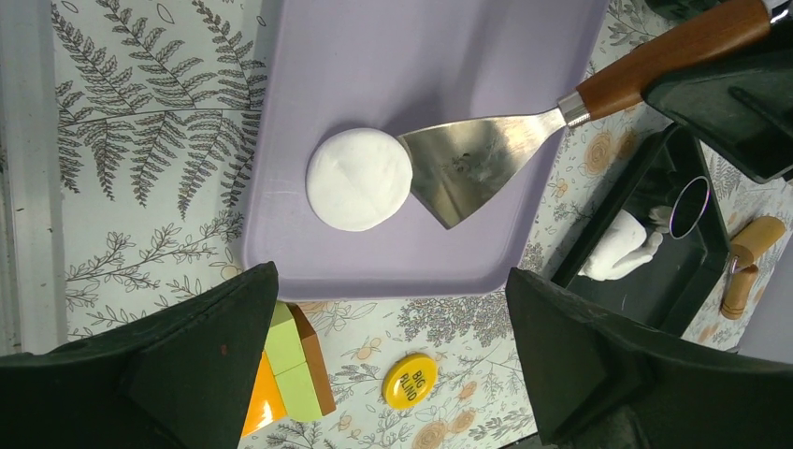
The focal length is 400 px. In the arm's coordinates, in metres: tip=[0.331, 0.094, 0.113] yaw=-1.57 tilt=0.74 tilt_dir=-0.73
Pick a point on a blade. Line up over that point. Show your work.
Blade: pixel (469, 154)
Spot straight below the gripper: (305, 211)
Error right in the picture ≈ 0.091 m
Error up in the picture ≈ 0.029 m
Picture right, in the arm's axes = (cos(yaw), sin(yaw)) = (cos(-1.57), sin(-1.57)) = (0.001, -1.000)
Picture up, in the arm's axes = (-sin(yaw), cos(yaw)) = (1.000, 0.001)
Move = error right × picture right + error up × picture up = 0.091 × (0.001, -1.000) + 0.029 × (1.000, 0.001) = (0.029, -0.091) m
Goal = tip + move = (0.331, 0.094) + (0.029, -0.091) = (0.360, 0.003) m
Distance to move = √(0.029² + (-0.091)²) = 0.096 m
Already lined up (within 0.02 m)? 0.096 ≥ 0.02, so no
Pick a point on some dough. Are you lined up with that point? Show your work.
Dough: pixel (359, 175)
Spot straight below the gripper: (305, 211)
Error right in the picture ≈ 0.033 m
Error up in the picture ≈ 0.018 m
Picture right, in the arm's axes = (cos(yaw), sin(yaw)) = (cos(-1.57), sin(-1.57)) = (0.001, -1.000)
Picture up, in the arm's axes = (-sin(yaw), cos(yaw)) = (1.000, 0.001)
Move = error right × picture right + error up × picture up = 0.033 × (0.001, -1.000) + 0.018 × (1.000, 0.001) = (0.018, -0.033) m
Goal = tip + move = (0.331, 0.094) + (0.018, -0.033) = (0.349, 0.061) m
Distance to move = √(0.018² + (-0.033)²) = 0.038 m
Lined up (within 0.02 m)? 0.038 ≥ 0.02, so no
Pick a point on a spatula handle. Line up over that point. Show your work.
Spatula handle: pixel (733, 25)
Spot straight below the gripper: (305, 211)
Error right in the picture ≈ 0.163 m
Error up in the picture ≈ 0.093 m
Picture right, in the arm's axes = (cos(yaw), sin(yaw)) = (cos(-1.57), sin(-1.57)) = (0.001, -1.000)
Picture up, in the arm's axes = (-sin(yaw), cos(yaw)) = (1.000, 0.001)
Move = error right × picture right + error up × picture up = 0.163 × (0.001, -1.000) + 0.093 × (1.000, 0.001) = (0.093, -0.163) m
Goal = tip + move = (0.331, 0.094) + (0.093, -0.163) = (0.424, -0.069) m
Distance to move = √(0.093² + (-0.163)²) = 0.188 m
Already lined up (within 0.02 m)? 0.188 ≥ 0.02, so no
